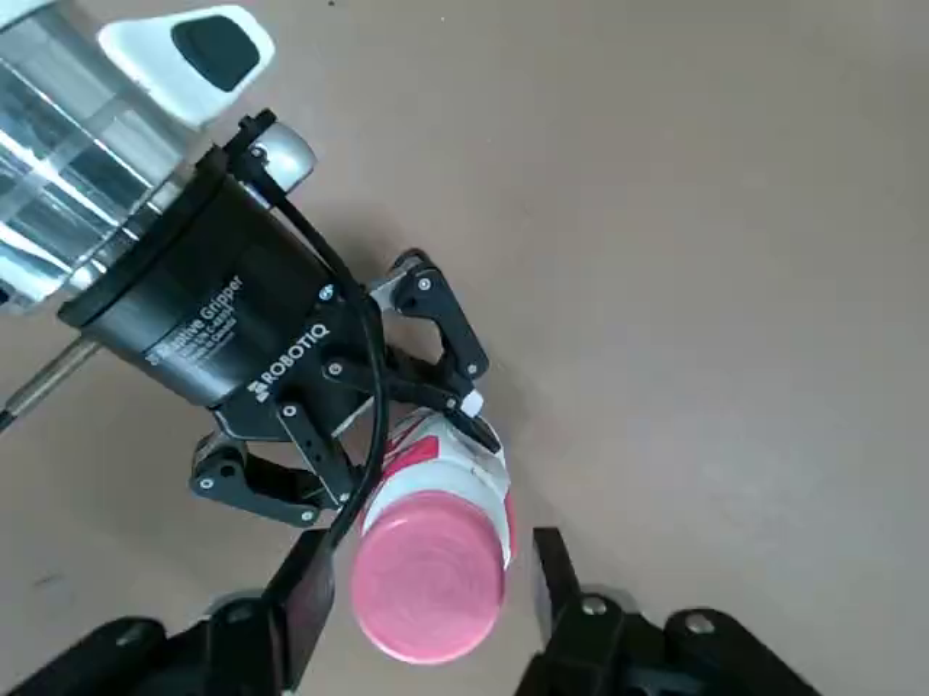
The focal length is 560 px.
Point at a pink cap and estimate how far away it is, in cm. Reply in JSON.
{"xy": [427, 576], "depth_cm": 14.6}
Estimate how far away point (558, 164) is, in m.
0.338
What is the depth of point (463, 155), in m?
0.339
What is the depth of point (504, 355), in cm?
33.8
